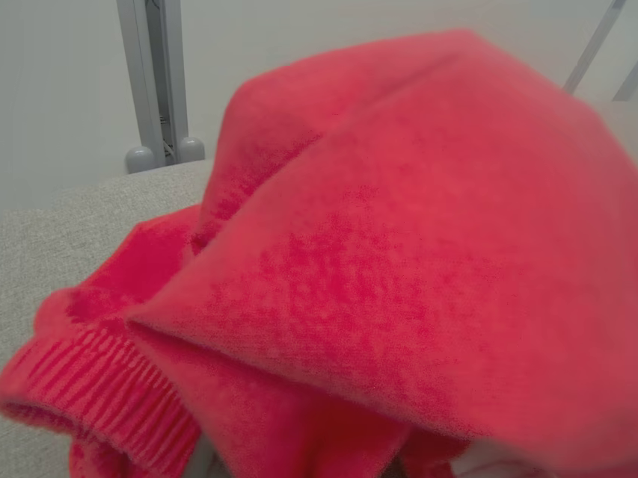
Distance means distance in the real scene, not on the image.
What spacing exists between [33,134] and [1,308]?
37.3cm

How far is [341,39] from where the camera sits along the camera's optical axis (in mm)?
579

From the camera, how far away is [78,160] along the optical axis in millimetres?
476

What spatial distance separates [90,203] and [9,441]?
13.8 centimetres

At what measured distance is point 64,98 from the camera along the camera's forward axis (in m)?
0.41

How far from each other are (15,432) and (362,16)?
644 millimetres

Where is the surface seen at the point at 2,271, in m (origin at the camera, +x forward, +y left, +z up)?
(0.172, 0.162, -0.017)

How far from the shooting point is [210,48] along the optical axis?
47.8cm

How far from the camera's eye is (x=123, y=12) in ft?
1.29

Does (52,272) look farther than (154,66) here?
No

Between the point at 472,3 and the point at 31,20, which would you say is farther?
the point at 472,3

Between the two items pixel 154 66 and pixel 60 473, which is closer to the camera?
pixel 60 473

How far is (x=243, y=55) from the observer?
1.681ft

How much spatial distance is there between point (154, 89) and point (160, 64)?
3.4cm

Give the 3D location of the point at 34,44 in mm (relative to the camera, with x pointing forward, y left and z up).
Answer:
(362, 306, 211)

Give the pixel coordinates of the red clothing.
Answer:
[410,254]

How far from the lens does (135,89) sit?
0.46 meters

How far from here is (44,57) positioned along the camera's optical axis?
375 mm
